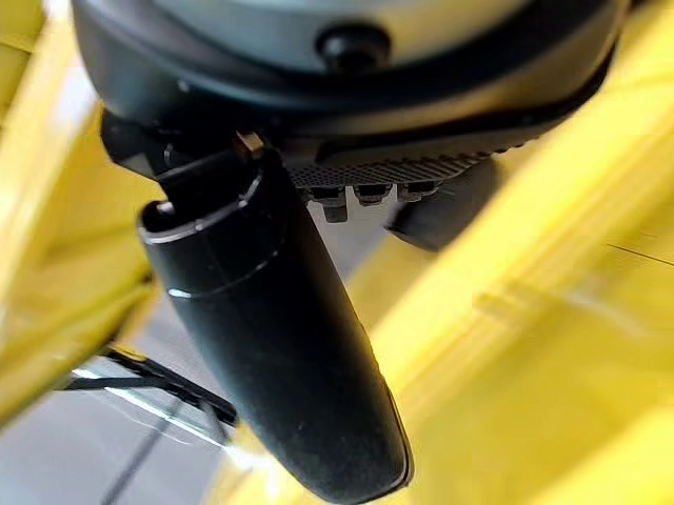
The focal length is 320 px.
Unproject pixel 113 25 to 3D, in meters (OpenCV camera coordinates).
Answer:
(-0.031, -0.034, 0.044)

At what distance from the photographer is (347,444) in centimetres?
8.2

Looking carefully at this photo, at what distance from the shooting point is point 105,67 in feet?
0.166

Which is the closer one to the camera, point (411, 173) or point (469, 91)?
point (469, 91)

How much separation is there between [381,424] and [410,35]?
8.8 centimetres

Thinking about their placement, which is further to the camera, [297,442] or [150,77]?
[297,442]

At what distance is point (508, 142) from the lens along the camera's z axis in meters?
0.063

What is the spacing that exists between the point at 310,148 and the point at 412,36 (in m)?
0.026

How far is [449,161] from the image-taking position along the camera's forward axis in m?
0.071

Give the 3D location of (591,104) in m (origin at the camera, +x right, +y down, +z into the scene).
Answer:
(0.253, -0.158, 0.309)

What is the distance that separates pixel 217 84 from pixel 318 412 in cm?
7.0

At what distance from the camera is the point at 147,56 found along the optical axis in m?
0.046

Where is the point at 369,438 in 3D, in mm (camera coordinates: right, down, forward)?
(9, 47, 85)

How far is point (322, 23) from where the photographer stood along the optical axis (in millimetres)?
42

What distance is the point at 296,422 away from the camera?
76mm

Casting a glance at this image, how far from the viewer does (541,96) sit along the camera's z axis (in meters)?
0.052

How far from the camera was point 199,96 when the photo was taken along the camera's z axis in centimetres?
5.0

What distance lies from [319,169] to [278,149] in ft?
0.039

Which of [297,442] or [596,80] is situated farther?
[297,442]
